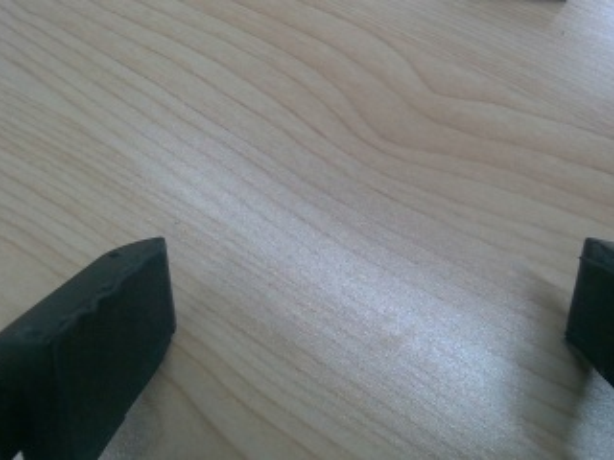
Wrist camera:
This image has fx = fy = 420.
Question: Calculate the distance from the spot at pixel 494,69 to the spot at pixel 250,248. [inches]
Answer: 3.8 inches.

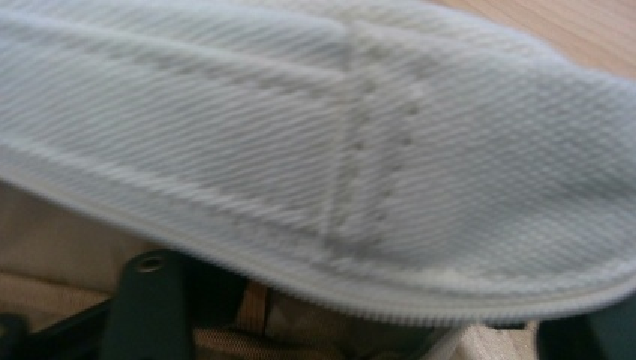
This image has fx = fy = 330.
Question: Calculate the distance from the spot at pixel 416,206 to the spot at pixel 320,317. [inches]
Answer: 2.2 inches.

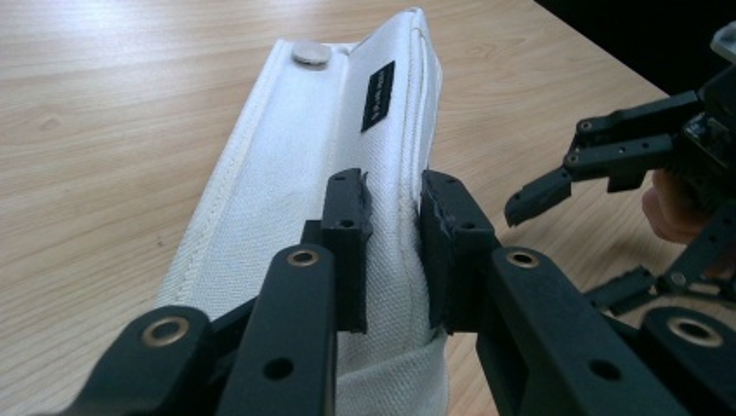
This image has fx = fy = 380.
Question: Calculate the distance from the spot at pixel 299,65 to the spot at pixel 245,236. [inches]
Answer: 5.4 inches.

